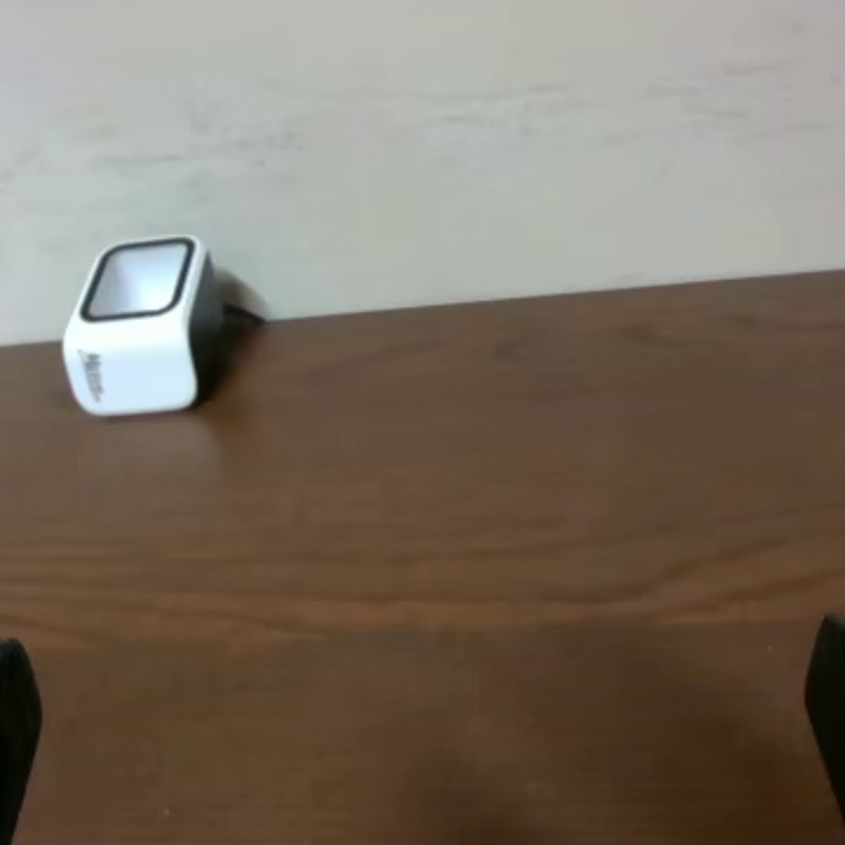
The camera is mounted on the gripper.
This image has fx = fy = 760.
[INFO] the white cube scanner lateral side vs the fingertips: left
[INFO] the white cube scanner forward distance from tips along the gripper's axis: 39 cm
